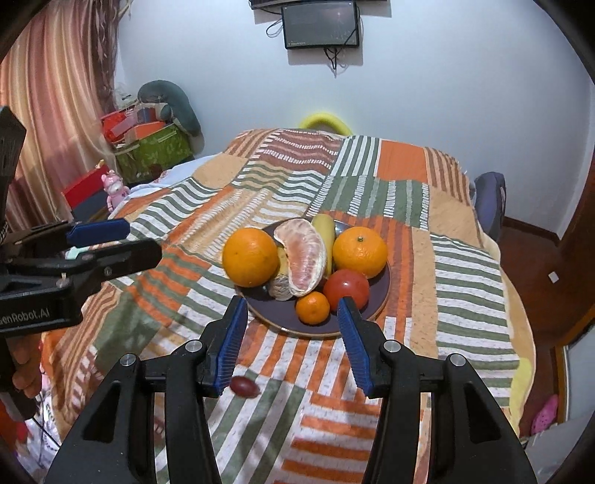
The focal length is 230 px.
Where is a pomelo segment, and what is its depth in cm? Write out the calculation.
Pixel: (298, 236)
Opposite edges: (287, 260), (325, 249)
Apparent span = √((325 − 287)² + (260 − 249)²) = 40 px
Actual span ≈ 4.1 cm
Depth = focal length × actual span / apparent span = 230 × 4.1 / 40 = 23.6 cm
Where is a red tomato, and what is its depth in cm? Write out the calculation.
Pixel: (344, 283)
Opposite edges: (322, 291), (369, 288)
Apparent span = √((369 − 322)² + (291 − 288)²) = 47 px
Actual span ≈ 4.8 cm
Depth = focal length × actual span / apparent span = 230 × 4.8 / 47 = 23.5 cm
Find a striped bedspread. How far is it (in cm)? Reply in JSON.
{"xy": [308, 427], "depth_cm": 15.8}
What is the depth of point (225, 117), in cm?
132.2
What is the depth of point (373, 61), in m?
0.85
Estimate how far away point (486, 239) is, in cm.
33.2
